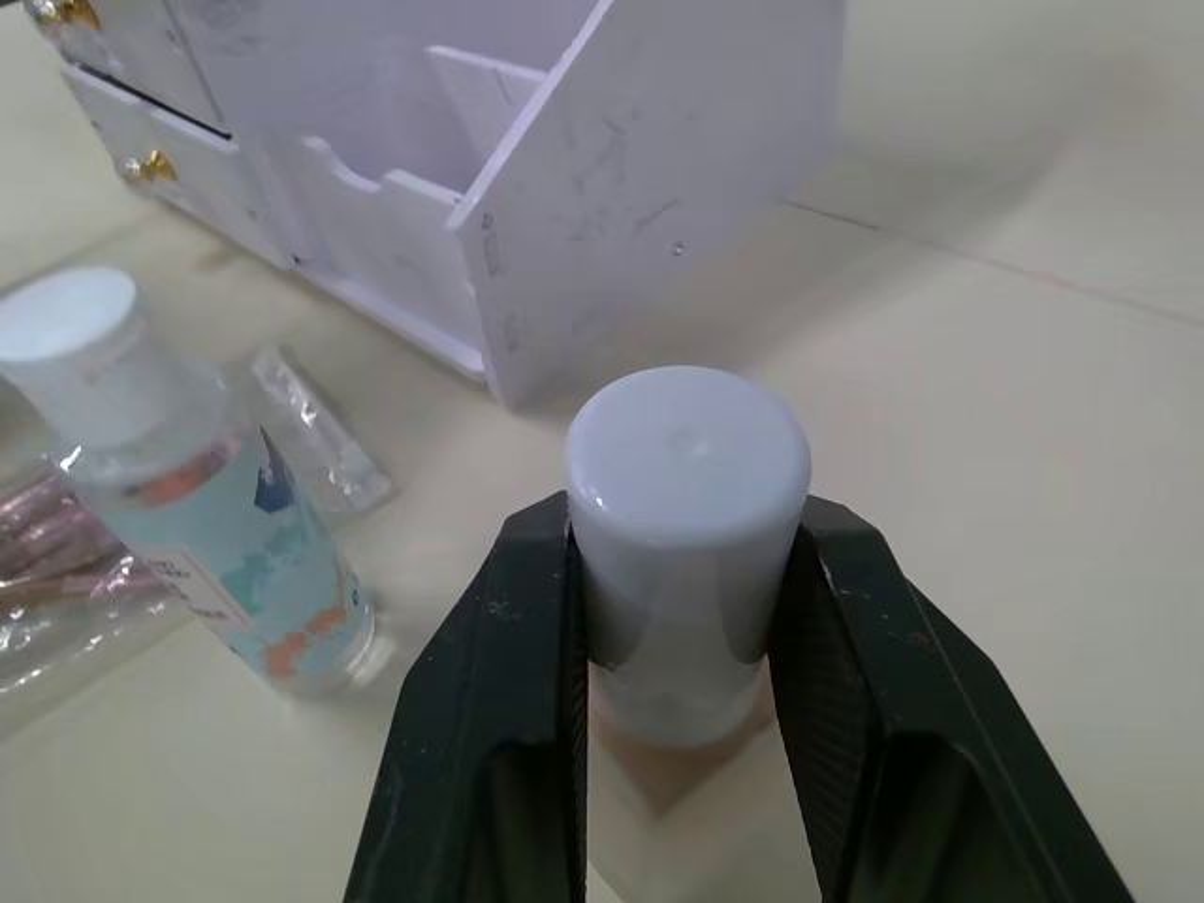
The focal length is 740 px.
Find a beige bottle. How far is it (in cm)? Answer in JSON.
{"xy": [689, 546], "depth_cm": 6.9}
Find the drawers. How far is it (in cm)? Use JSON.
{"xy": [134, 115], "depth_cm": 27.4}
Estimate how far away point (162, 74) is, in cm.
24.3
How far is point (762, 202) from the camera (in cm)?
26.1
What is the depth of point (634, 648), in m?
0.081
